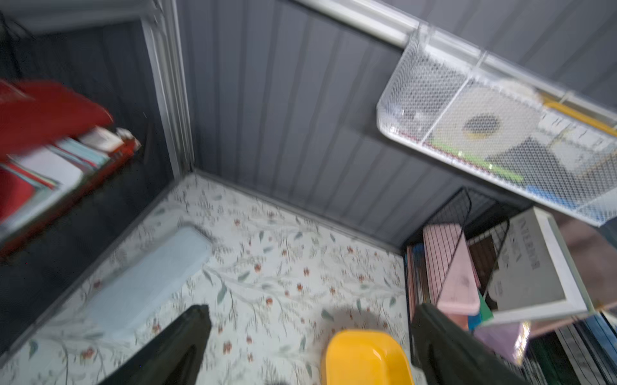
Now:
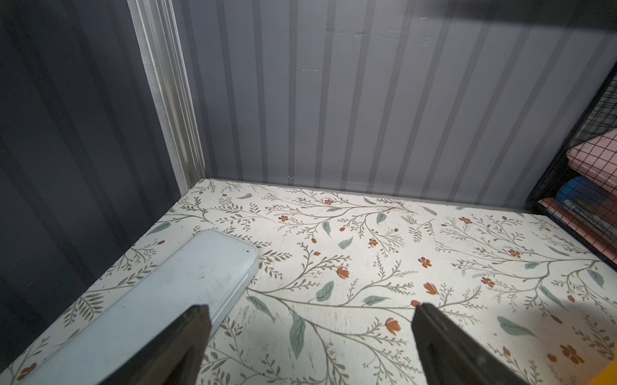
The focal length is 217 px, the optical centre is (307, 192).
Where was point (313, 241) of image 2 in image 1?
[249, 243]
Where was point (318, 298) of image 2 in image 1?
[238, 279]
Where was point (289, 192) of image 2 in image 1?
[248, 200]
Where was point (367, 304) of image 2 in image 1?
[262, 287]
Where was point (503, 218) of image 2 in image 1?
[375, 253]
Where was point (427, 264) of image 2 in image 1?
[307, 273]
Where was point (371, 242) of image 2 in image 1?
[283, 252]
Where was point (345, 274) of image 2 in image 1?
[258, 269]
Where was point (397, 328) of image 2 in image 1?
[271, 303]
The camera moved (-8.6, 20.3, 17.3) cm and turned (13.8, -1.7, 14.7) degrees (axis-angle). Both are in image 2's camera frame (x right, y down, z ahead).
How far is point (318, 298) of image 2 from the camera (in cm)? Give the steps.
Match in image 1: (238, 279)
Lens distortion: small, but non-square pixels can throw off triangulation
Estimated depth ≈ 24.2 cm
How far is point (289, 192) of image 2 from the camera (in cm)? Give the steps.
Match in image 1: (248, 200)
Lens distortion: small
Without the rotation = (248, 200) rotated by (-13.8, 1.7, -14.7) degrees = (263, 268)
Parallax in y = 268 − 192 = 76 px
Pixels from centre = 268 − 192 = 76 px
Depth = (focal length × move down − pixels from centre × move ahead) ÷ parallax = (217 × 20.3 − 76 × 17.3) ÷ 76 = (4405.1 − 1314.8) ÷ 76 = 3090.3 ÷ 76 = 40.7 cm
